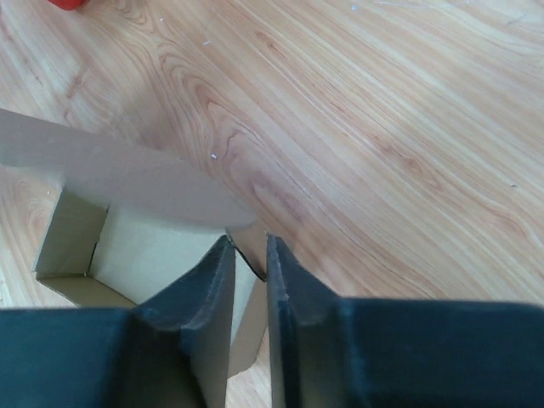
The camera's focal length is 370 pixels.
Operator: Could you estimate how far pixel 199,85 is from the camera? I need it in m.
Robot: 0.31 m
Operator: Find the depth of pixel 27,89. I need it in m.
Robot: 0.40 m
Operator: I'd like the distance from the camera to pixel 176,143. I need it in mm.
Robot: 307 mm
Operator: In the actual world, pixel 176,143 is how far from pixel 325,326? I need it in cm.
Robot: 29 cm
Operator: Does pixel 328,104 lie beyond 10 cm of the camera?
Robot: yes
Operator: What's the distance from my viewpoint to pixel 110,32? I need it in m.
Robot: 0.36 m
